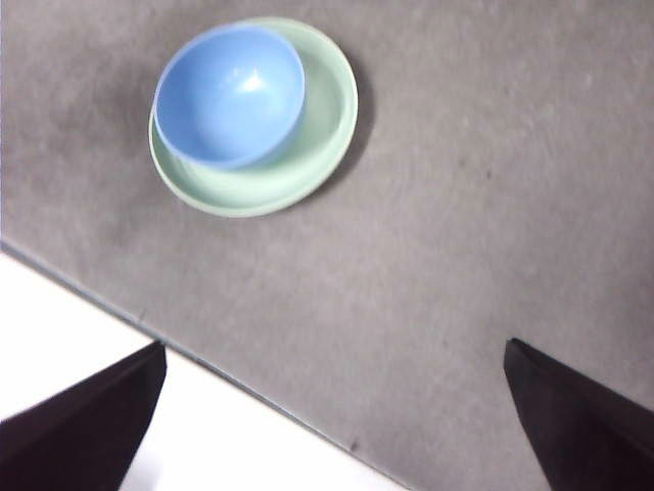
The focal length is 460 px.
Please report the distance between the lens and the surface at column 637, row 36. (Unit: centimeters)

~40.2 centimeters.

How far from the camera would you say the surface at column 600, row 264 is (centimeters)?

~36.1 centimeters.

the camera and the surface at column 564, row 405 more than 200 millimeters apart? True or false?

False.

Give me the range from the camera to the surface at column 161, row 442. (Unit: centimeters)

~38.6 centimeters.

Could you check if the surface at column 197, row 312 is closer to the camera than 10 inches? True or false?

False.

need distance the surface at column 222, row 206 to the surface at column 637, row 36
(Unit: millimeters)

~395 millimeters.

